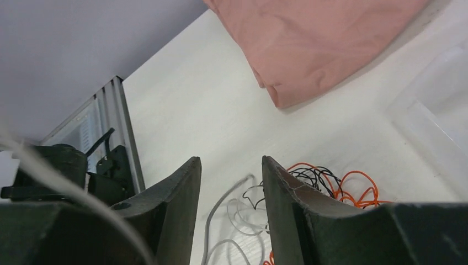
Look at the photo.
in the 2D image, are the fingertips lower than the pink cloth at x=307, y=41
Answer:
yes
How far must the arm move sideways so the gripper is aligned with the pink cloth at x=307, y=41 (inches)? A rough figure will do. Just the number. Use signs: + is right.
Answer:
+4
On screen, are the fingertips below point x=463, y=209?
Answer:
no
